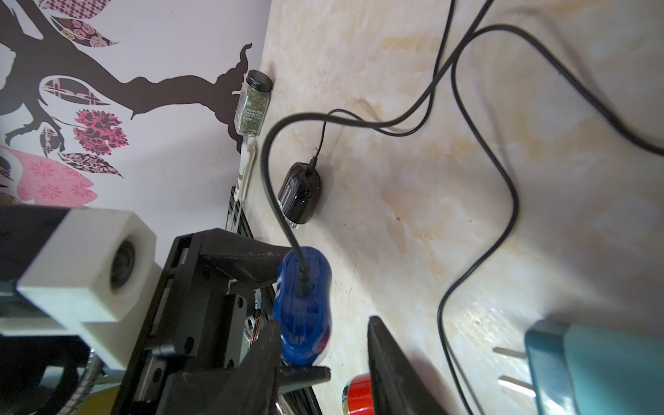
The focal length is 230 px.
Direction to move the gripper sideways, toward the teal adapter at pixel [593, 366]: right.
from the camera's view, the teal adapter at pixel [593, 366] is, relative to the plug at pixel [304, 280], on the right.
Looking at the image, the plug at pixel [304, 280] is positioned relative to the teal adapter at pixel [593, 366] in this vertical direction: up.
